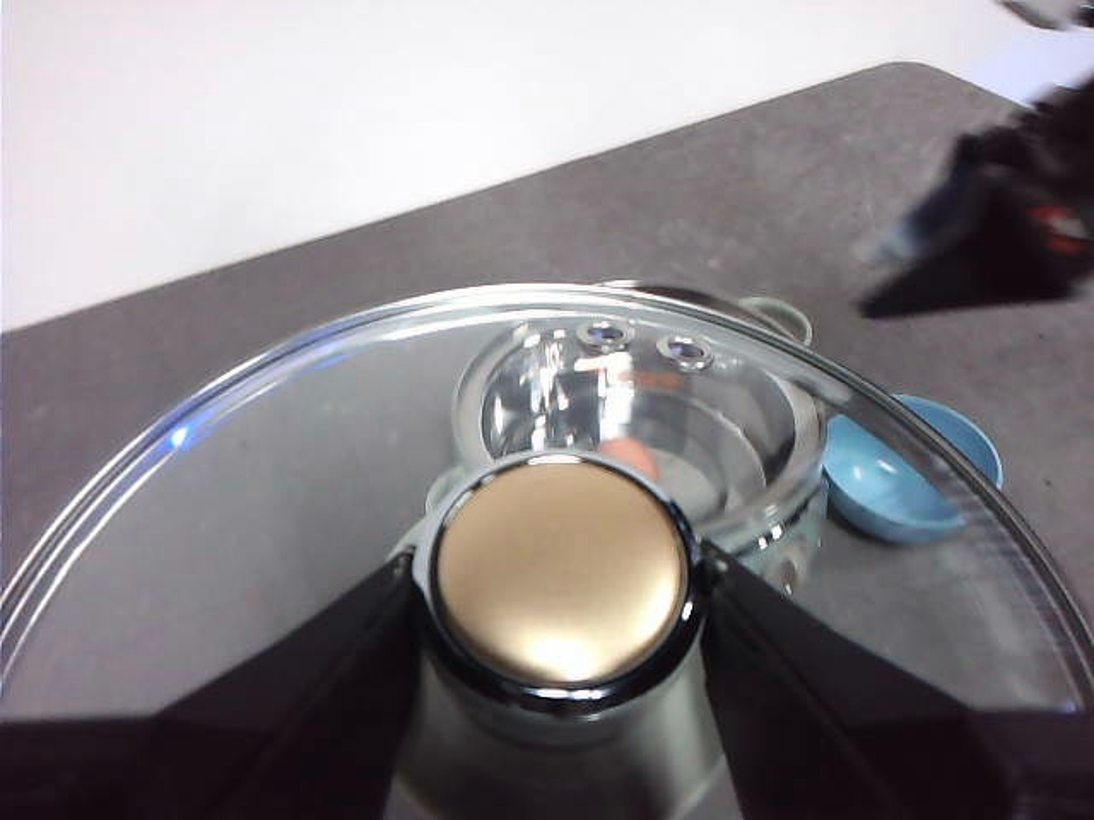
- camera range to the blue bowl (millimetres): 578
